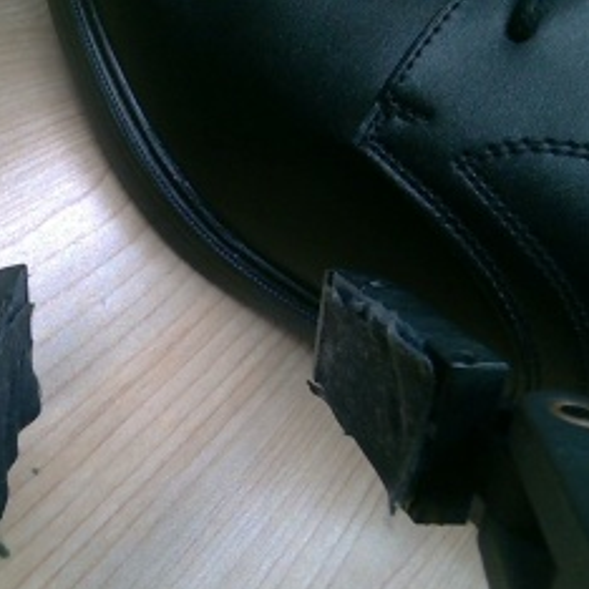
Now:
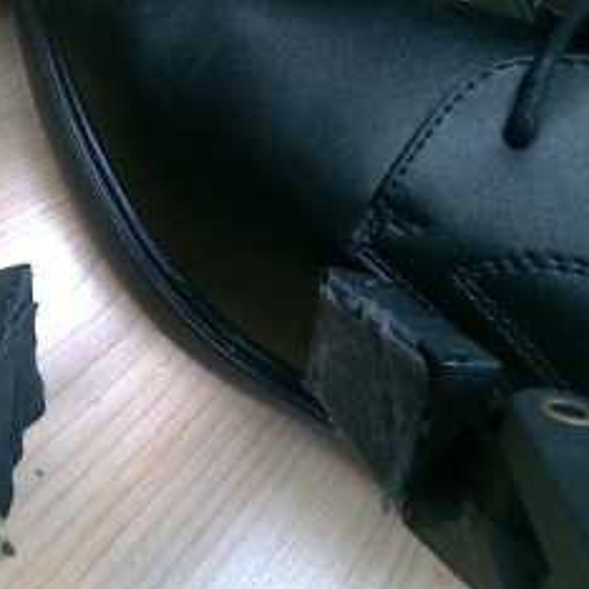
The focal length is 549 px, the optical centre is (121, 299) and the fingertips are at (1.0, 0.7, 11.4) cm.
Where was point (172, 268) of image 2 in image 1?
[181, 176]
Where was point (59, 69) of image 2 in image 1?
out of view
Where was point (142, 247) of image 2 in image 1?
[152, 154]
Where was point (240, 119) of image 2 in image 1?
[256, 23]
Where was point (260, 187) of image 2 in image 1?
[272, 88]
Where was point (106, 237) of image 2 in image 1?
[118, 148]
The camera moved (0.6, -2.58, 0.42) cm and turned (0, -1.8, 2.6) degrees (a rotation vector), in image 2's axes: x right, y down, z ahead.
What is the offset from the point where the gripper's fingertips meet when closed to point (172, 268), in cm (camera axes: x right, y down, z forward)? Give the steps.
Match in image 1: (181, 176)
Lens distortion: small
With the camera's turn undone = (181, 176) rotated by (0, 1.8, -2.6) degrees = (193, 173)
Disparity in y = 173 − 268 = -95 px
Pixels from centre = 173 − 299 = -126 px
Depth = (focal length × move down − pixels from centre × move ahead) ÷ disparity = (549 × (-2.58) − (-126) × 0.42) ÷ (-95) = (-1416.42 − (-52.92)) ÷ (-95) = -1363.5 ÷ (-95) = 14.4 cm
Right of the camera = (x − centre x) × depth ÷ focal length = (172 − 121) × 14.4 ÷ 549 = 1.3 cm
Down from the camera = (y − centre y) × depth ÷ focal length = (268 − 299) × 14.4 ÷ 549 = -0.8 cm
From the fingertips = (right, down, depth) − fingertips = (1.3, -0.8, 14.4) − (1.0, 0.7, 11.4) = (0.3, -1.5, 3.0) cm
Would closing now pinch that exact spot? no
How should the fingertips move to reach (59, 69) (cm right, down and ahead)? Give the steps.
Match in image 1: out of view, so can't triangulate
Depth ≈ 14.6 cm
Right of the camera = (x − centre x) × depth ÷ focal length = (59 − 121) × 14.6 ÷ 549 = -1.6 cm
Down from the camera = (y − centre y) × depth ÷ focal length = (69 − 299) × 14.6 ÷ 549 = -6.1 cm
From the fingertips = (right, down, depth) − fingertips = (-1.6, -6.1, 14.6) − (1.0, 0.7, 11.4) = (-2.6, -6.8, 3.2) cm
Would closing now pinch that exact spot? no
